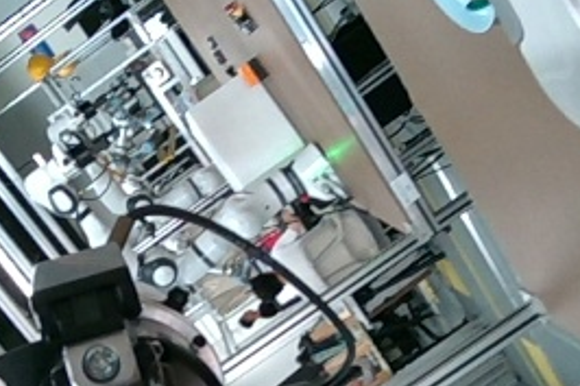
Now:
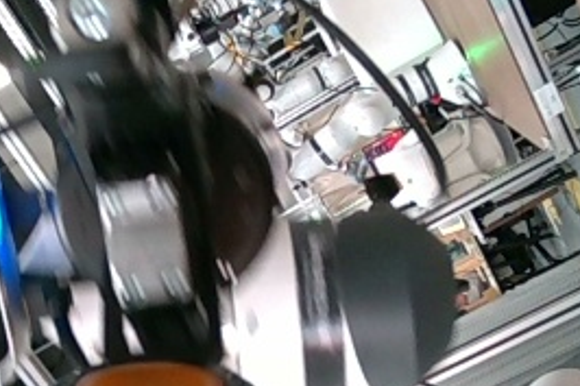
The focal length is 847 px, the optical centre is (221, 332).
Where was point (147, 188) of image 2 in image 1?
moved
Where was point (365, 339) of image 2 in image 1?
moved
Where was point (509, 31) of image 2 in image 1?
[361, 132]
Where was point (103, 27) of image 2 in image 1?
moved
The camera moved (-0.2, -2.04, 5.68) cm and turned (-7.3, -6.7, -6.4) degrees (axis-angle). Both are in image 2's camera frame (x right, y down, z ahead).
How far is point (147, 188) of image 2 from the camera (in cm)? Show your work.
In image 1: it moved, so can't triangulate
Estimated depth ~ 23.3 cm
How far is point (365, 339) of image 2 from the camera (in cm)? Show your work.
In image 1: it moved, so can't triangulate
Estimated depth ~ 33.5 cm
